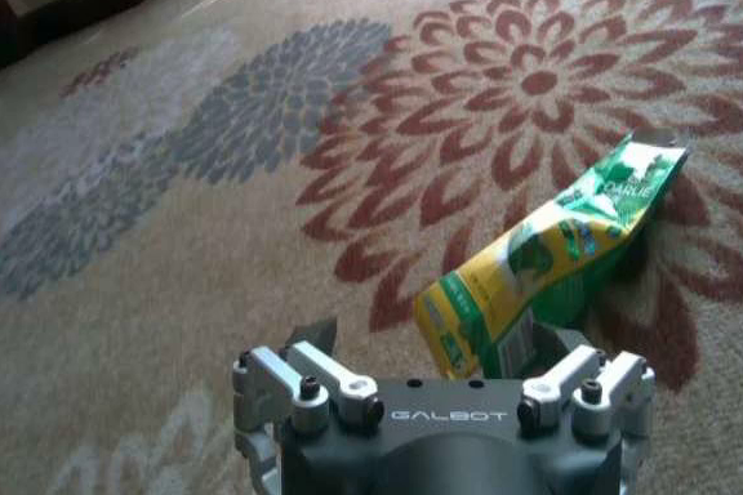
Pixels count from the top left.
Input: What's the real length of the green-and-yellow crinkled snack wrapper, longest dimension? I need it in cm. Round it.
Output: 20
